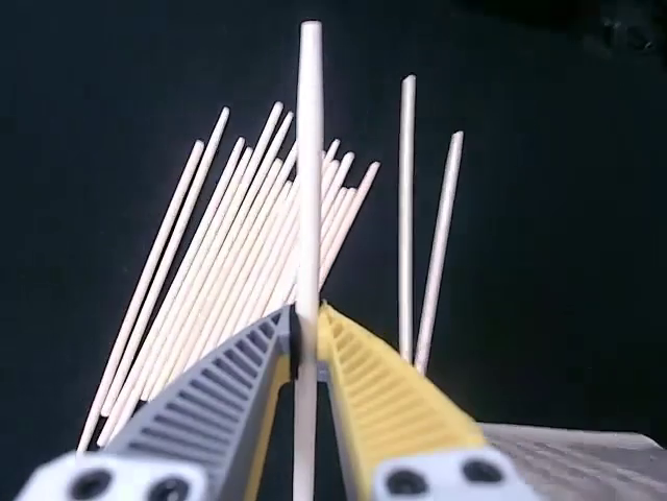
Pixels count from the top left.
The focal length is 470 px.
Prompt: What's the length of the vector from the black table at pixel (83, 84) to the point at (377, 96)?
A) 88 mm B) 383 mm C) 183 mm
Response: C

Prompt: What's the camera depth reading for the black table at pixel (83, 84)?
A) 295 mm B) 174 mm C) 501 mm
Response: A

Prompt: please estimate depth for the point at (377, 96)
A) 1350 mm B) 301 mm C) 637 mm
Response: B

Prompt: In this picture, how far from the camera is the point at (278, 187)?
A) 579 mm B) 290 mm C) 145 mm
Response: B

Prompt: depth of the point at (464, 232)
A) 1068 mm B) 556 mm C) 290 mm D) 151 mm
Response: C

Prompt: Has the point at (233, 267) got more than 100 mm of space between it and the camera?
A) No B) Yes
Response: B

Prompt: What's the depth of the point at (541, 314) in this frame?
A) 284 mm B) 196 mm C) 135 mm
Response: A

